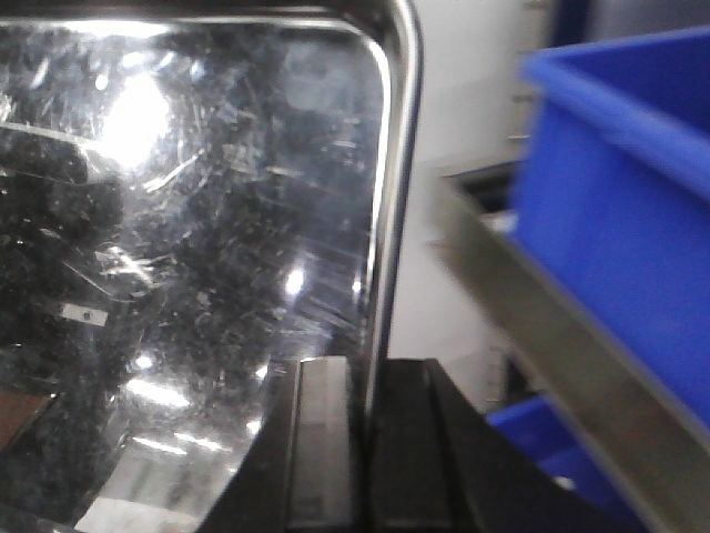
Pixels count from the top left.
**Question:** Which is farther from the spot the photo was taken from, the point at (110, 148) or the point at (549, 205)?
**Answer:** The point at (549, 205).

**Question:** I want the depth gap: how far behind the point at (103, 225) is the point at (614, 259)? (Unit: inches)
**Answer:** Roughly 9 inches.

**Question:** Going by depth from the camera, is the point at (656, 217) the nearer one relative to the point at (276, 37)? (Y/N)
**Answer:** N.

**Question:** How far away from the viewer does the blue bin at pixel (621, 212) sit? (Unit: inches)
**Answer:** Roughly 14 inches.

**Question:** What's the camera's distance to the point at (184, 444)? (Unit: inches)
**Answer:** Roughly 6 inches.

